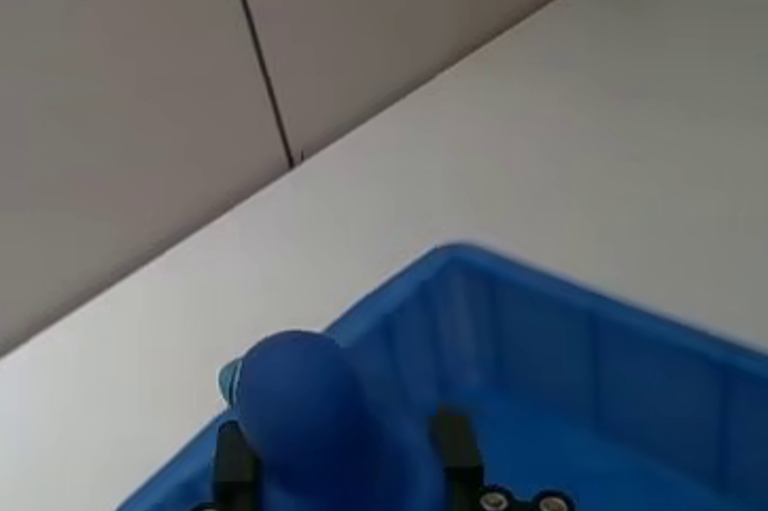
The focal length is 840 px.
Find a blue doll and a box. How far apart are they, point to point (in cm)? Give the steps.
Blue doll: pixel (323, 465), depth ≈ 15.1 cm
Box: pixel (726, 393), depth ≈ 26.2 cm
Gap in the image plane ≈ 13.1 cm
Depth gap = 26.2 - 15.1 = 11.1 cm
Distance = √(gap in the image plane² + depth gap²) = √(13.1² + 11.1²) = 17.2 cm
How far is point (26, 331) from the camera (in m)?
0.471
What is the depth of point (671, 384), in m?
0.278
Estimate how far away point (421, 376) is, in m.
0.335
